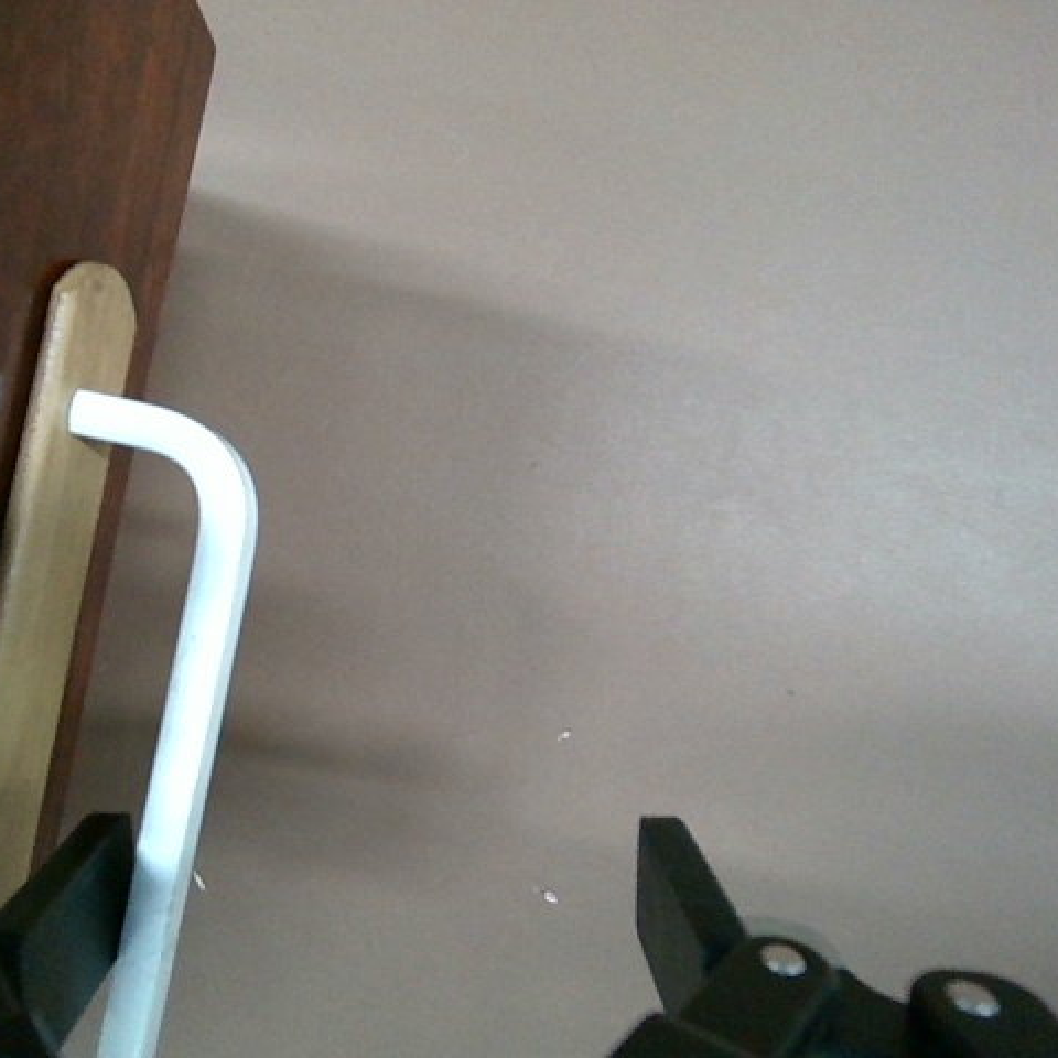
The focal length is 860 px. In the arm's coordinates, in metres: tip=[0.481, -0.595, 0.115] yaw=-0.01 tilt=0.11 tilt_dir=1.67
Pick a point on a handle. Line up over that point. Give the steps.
Handle: at (195, 662)
Where the gripper would land: (416, 730)
Offset right in the image ≈ -0.027 m
Offset up in the image ≈ 0.043 m
Image right, in the arm's axes = (cos(yaw), sin(yaw)) = (cos(-0.01), sin(-0.01)) = (1.000, -0.010)
Image up, in the arm's axes = (-sin(yaw), cos(yaw)) = (0.010, 1.000)
Move = offset right × image right + offset up × image up = -0.027 × (1.000, -0.010) + 0.043 × (0.010, 1.000) = (-0.027, 0.043) m
Goal = tip + move = (0.481, -0.595) + (-0.027, 0.043) = (0.454, -0.552) m
Length of the move = √((-0.027)² + 0.043²) = 0.051 m
Lined up already (within 0.02 m)? 0.051 ≥ 0.02, so no
